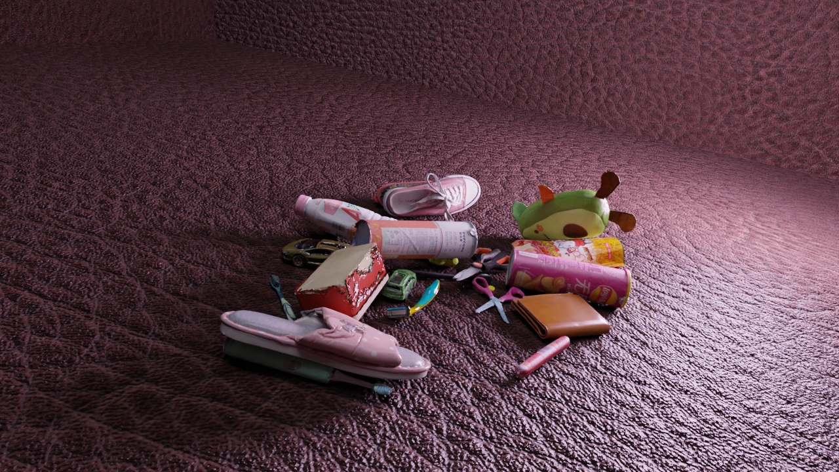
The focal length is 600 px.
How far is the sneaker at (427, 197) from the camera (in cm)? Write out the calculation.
Opposite edges: (373, 197), (480, 193)
Physical span parallel to the image plane ≈ 23.7 cm
Apparent span = sqrt((480 - 373)^2 + (197 - 193)^2) = 107 px
Depth = focal length * physical span / apparent span = 600 * 23.7 / 107 = 132.9 cm
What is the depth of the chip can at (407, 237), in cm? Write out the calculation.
Opposite edges: (352, 240), (477, 241)
Physical span parallel to the image plane ≈ 22.0 cm
Apparent span = sqrt((477 - 352)^2 + (241 - 240)^2) = 125 px
Depth = focal length * physical span / apparent span = 600 * 22.0 / 125 = 105.6 cm
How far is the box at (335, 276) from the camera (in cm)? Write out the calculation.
Opposite edges: (295, 289), (382, 289)
Physical span parallel to the image plane ≈ 13.1 cm
Apparent span = 382 - 295 = 87 px
Depth = focal length * physical span / apparent span = 600 * 13.1 / 87 = 90.3 cm
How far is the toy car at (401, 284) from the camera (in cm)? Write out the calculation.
Opposite edges: (409, 270), (391, 299)
Physical span parallel to the image plane ≈ 5.7 cm
Apparent span = sqrt((409 - 391)^2 + (299 - 270)^2) = 34 px
Depth = focal length * physical span / apparent span = 600 * 5.7 / 34 = 100.6 cm
